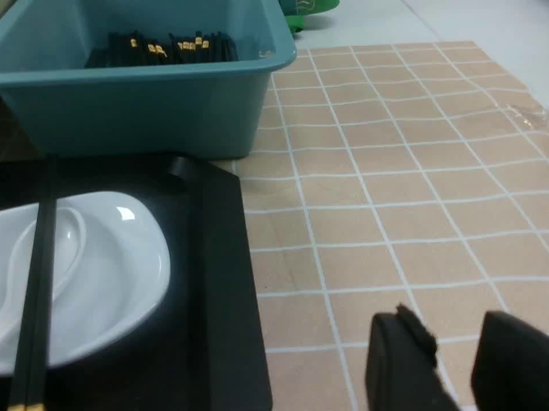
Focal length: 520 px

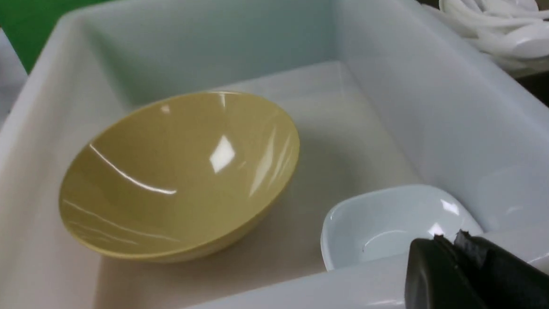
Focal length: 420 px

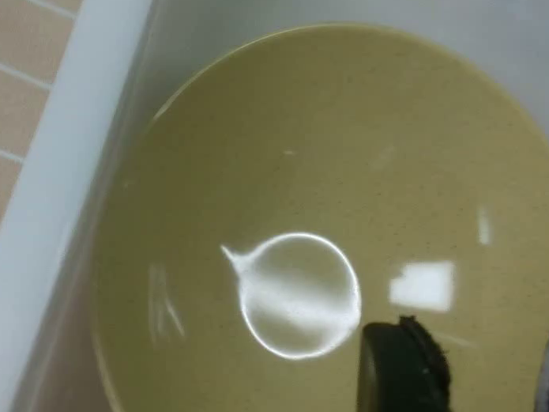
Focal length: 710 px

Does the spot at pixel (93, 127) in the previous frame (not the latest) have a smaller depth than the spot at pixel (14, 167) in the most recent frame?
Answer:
no
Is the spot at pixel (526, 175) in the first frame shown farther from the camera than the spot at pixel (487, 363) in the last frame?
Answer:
yes
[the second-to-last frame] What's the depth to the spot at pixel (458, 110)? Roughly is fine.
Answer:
about 0.35 m
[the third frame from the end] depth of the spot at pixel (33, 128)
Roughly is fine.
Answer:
about 0.37 m
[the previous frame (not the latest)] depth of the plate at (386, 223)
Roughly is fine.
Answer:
about 0.38 m
